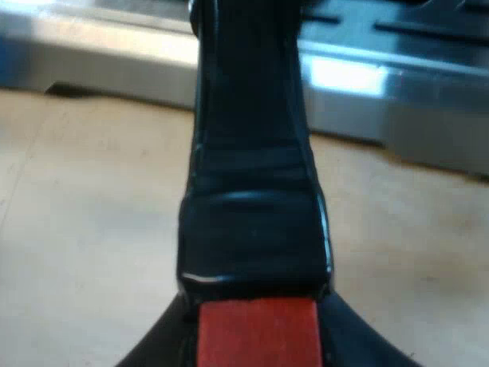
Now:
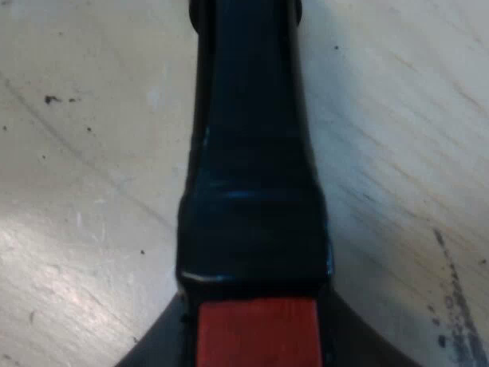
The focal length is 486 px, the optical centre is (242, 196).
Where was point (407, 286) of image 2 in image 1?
out of view
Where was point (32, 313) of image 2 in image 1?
out of view
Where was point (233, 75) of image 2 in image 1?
moved
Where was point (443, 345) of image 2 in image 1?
out of view
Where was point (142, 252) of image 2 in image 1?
out of view
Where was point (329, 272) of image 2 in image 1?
on the gripper
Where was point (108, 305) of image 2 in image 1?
out of view
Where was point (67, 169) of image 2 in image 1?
out of view
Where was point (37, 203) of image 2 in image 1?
out of view
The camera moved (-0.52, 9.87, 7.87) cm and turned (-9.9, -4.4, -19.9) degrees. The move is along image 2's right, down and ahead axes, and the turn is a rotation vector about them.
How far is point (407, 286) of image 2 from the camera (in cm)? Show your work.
In image 1: out of view, so can't triangulate
Estimated depth ≈ 12.9 cm
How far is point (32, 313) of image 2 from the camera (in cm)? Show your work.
In image 1: out of view, so can't triangulate
Estimated depth ≈ 13.3 cm
